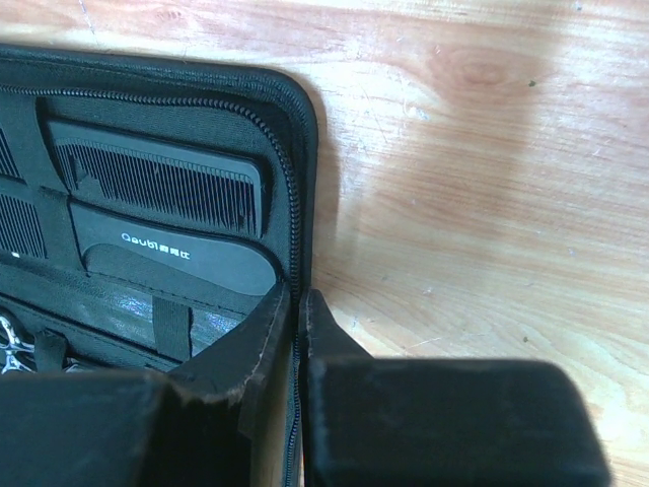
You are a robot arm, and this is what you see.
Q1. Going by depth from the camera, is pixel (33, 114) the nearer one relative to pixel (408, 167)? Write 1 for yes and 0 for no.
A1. 0

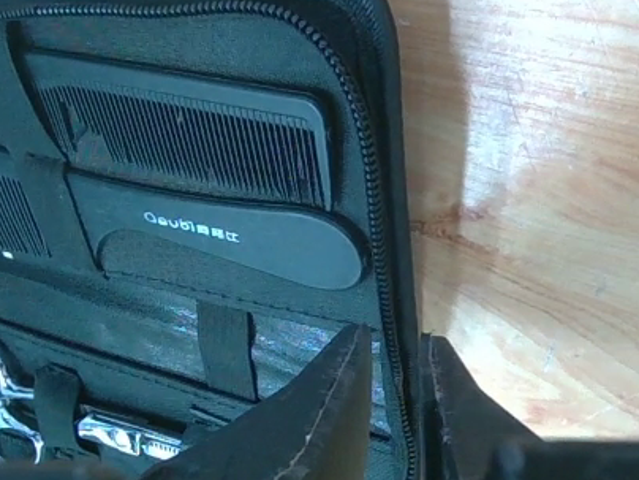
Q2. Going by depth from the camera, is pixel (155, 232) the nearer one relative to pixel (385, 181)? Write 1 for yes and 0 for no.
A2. 0

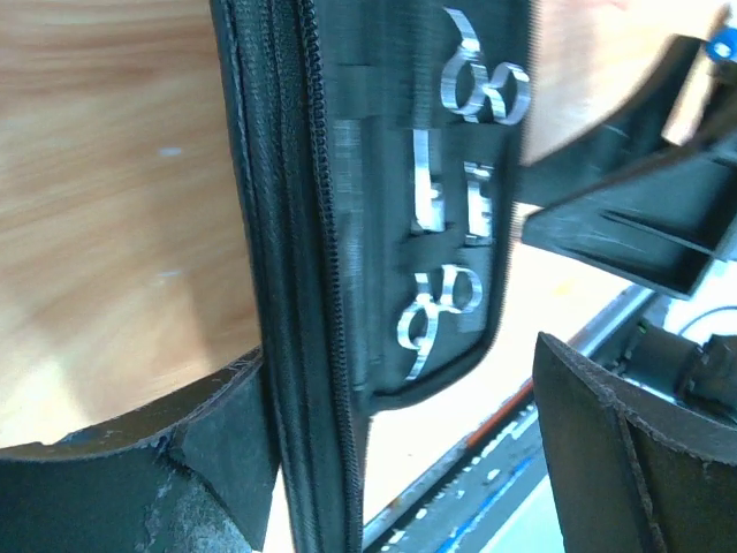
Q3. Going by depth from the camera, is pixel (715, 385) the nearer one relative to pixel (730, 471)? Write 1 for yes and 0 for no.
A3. 0

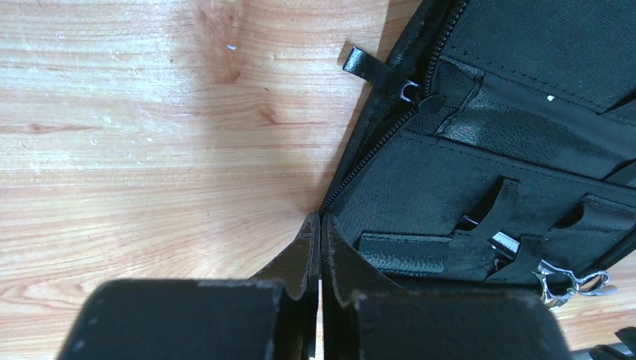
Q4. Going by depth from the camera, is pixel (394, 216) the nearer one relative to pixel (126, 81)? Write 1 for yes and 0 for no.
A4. 0

